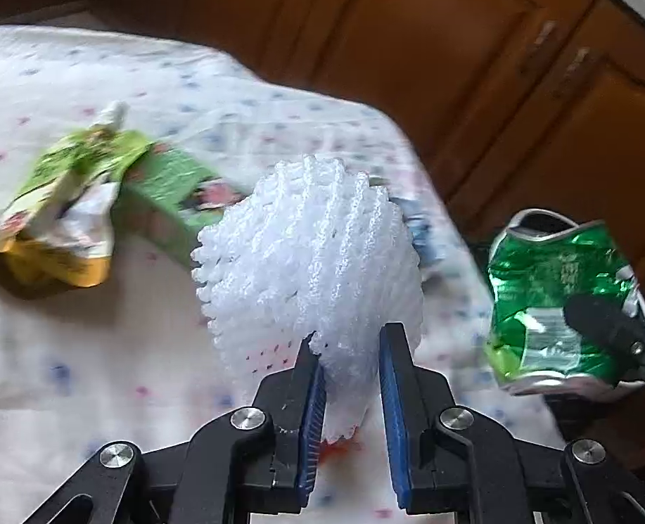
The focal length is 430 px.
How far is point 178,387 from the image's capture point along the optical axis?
18.9 cm

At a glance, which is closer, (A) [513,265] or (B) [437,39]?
(A) [513,265]

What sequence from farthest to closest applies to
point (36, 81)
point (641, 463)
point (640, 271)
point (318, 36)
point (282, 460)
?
1. point (318, 36)
2. point (640, 271)
3. point (641, 463)
4. point (36, 81)
5. point (282, 460)

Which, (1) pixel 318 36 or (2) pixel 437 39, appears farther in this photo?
(1) pixel 318 36

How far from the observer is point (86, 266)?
0.569ft

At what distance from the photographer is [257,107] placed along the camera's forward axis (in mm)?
340

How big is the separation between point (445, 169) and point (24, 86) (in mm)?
729

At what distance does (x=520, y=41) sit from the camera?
596mm

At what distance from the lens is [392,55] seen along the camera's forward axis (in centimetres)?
73.9

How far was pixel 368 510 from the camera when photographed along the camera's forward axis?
182 millimetres

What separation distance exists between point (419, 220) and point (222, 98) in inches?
7.42

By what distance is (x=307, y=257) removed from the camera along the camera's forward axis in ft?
0.35

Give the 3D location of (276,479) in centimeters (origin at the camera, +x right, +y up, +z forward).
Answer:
(-0.8, -3.7, 6.6)

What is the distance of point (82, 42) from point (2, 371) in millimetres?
415

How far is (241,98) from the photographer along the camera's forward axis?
0.34 metres

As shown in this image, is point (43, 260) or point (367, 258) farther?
point (43, 260)

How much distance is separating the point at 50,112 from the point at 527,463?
0.33 metres

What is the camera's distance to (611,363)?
0.557 feet

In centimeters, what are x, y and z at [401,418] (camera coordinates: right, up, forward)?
(1.5, -3.1, 7.9)

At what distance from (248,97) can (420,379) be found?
0.32 m

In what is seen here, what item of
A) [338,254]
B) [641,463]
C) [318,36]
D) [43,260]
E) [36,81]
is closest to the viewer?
[338,254]

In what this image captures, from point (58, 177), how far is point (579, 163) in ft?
2.48

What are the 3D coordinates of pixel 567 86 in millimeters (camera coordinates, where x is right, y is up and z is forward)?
(407, 286, 592)
